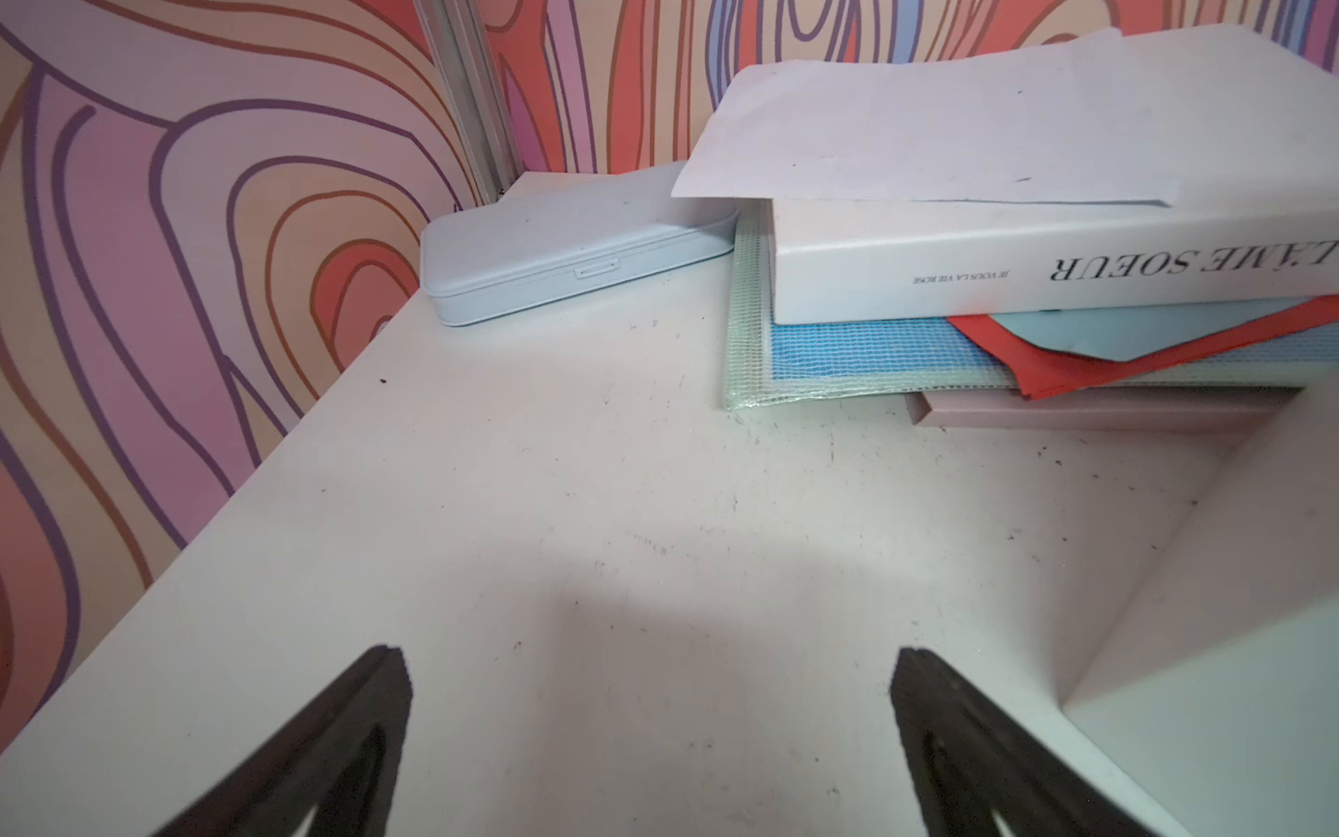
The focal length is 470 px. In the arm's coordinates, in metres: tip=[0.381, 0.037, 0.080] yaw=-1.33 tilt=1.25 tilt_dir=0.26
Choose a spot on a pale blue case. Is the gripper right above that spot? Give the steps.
Pale blue case: pixel (518, 254)
Where the gripper would land: (684, 752)
Offset right in the image ≈ -0.090 m
Offset up in the image ≈ 0.225 m
Image right, in the arm's axes = (cos(yaw), sin(yaw)) = (cos(-1.33), sin(-1.33)) = (0.238, -0.971)
Image up, in the arm's axes = (-sin(yaw), cos(yaw)) = (0.971, 0.238)
Move = offset right × image right + offset up × image up = -0.090 × (0.238, -0.971) + 0.225 × (0.971, 0.238) = (0.197, 0.141) m
New position = tip + move = (0.381, 0.037) + (0.197, 0.141) = (0.578, 0.178) m
Length of the move = √(0.197² + 0.141²) = 0.242 m
Lined up (within 0.02 m)? 0.242 ≥ 0.02, so no
